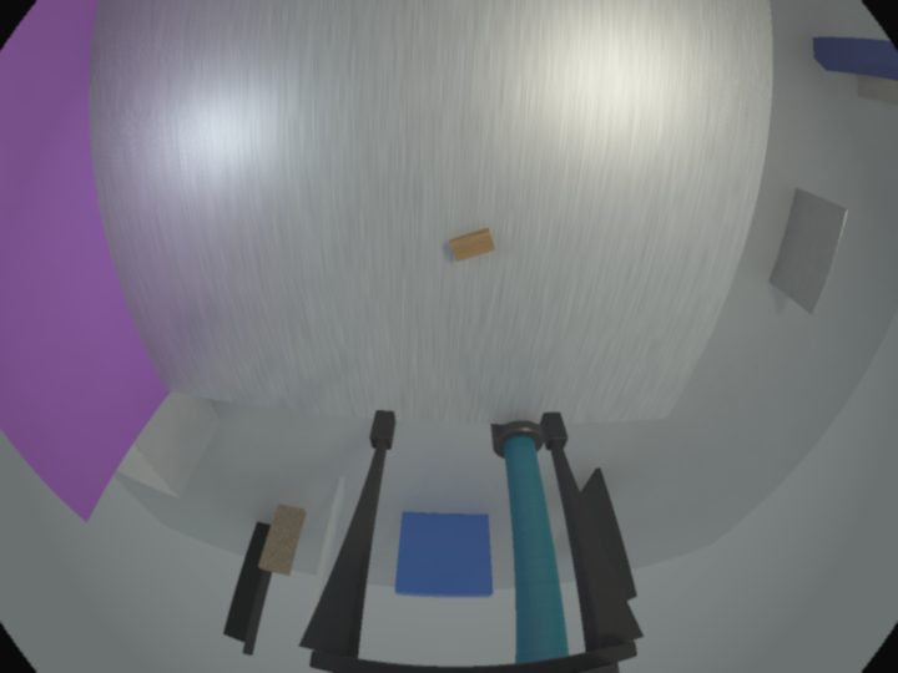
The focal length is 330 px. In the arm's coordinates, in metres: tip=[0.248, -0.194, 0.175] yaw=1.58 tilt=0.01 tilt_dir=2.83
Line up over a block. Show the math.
Block: at (472, 244)
Going straight down, the gripper lands at: (460, 251)
Offset right in the picture: about 0.013 m
Offset up in the picture: about 0.008 m
Picture right, in the arm's axes = (cos(yaw), sin(yaw)) = (cos(1.58), sin(1.58)) = (-0.009, 1.000)
Picture up, in the arm's axes = (-sin(yaw), cos(yaw)) = (-1.000, -0.009)
Move = offset right * picture right + offset up * picture up = 0.013 * (-0.009, 1.000) + 0.008 * (-1.000, -0.009) = (-0.008, 0.013) m
Goal = tip + move = (0.248, -0.194) + (-0.008, 0.013) = (0.240, -0.181) m
Distance to move = sqrt((-0.008)^2 + 0.013^2) = 0.015 m
Lined up already (within 0.02 m)? 0.015 < 0.02, so yes
